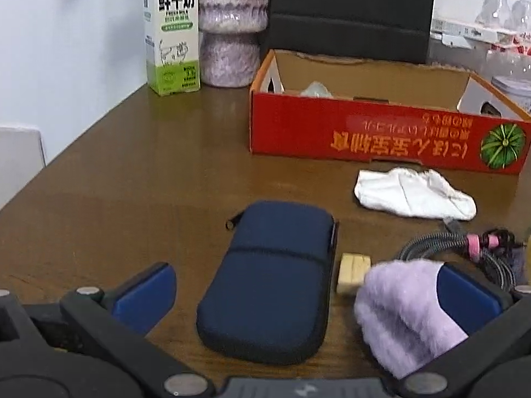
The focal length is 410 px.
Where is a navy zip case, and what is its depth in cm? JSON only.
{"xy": [271, 277], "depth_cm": 23.9}
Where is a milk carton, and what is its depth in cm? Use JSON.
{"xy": [172, 24], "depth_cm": 56.9}
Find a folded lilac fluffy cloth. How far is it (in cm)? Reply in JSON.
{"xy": [405, 318], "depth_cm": 19.2}
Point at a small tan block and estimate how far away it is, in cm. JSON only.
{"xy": [353, 272], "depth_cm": 26.9}
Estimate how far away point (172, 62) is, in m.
0.595
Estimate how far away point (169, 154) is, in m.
0.430
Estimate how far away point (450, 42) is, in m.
0.607
